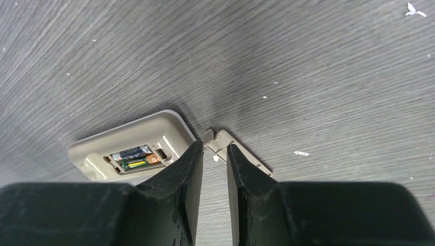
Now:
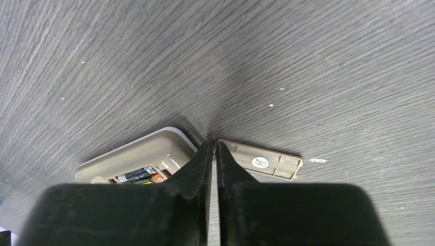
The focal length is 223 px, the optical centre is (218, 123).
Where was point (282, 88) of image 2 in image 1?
[276, 82]
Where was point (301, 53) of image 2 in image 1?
[295, 51]
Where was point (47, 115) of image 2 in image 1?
[49, 89]
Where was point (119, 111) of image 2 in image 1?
[122, 91]
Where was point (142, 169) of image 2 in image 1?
[138, 148]
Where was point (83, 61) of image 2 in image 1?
[95, 39]
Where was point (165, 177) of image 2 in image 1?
[159, 158]
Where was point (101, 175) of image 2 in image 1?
[96, 152]
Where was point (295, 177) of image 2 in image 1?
[279, 168]
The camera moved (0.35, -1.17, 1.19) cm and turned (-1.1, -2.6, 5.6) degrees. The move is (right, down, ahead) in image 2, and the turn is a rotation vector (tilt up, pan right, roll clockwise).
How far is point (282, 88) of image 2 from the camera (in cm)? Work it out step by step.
Match in image 1: (276, 82)
Lens distortion: small
Corrected for the turn = (276, 82) rotated by (1.1, 2.6, -5.6) degrees = (283, 71)
Disparity in y = 71 - 88 = -17 px
Pixels from centre = 71 - 123 = -52 px
Depth = (focal length * move down - pixels from centre * move ahead) / disparity = (223 * (-1.17) - (-52) * 1.19) / (-17) = (-260.91 - (-61.88)) / (-17) = -199.03 / (-17) = 11.7 cm
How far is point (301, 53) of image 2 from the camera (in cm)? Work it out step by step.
Match in image 1: (295, 51)
Lens distortion: small
Corrected for the turn = (295, 51) rotated by (1.1, 2.6, -5.6) degrees = (299, 37)
Disparity in y = 37 - 53 = -16 px
Pixels from centre = 37 - 123 = -86 px
Depth = (focal length * move down - pixels from centre * move ahead) / disparity = (223 * (-1.17) - (-86) * 1.19) / (-16) = (-260.91 - (-102.34)) / (-16) = -158.57 / (-16) = 9.9 cm
